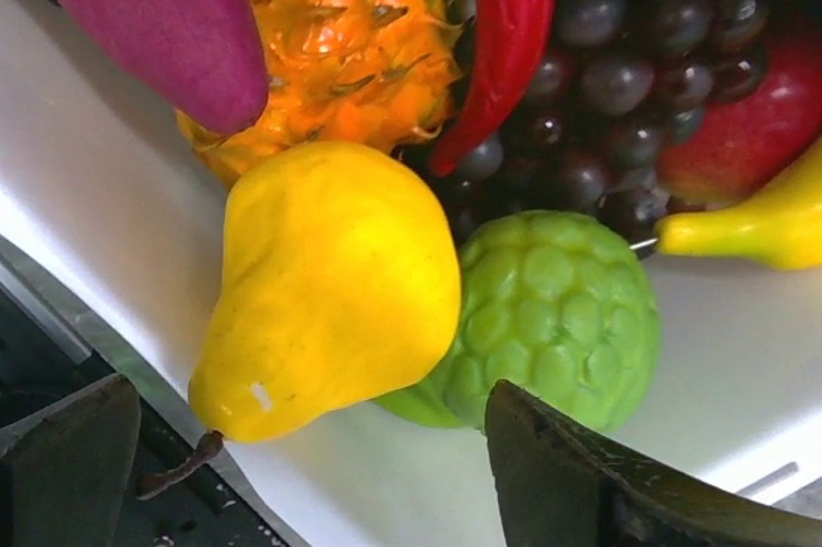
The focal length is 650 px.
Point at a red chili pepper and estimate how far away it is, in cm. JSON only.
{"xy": [512, 2], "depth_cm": 16.4}
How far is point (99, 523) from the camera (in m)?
0.125
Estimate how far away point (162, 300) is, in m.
0.173
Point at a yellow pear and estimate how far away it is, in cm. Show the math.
Position in the image: (330, 328)
Opposite edges: (308, 423), (366, 147)
Size in the image = √((366 − 308)² + (423 − 147)²) = 282 px
True size ≈ 6.9 cm
Depth = focal length × true size / size in the image = 650 × 6.9 / 282 = 15.9 cm
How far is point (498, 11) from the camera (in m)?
0.166
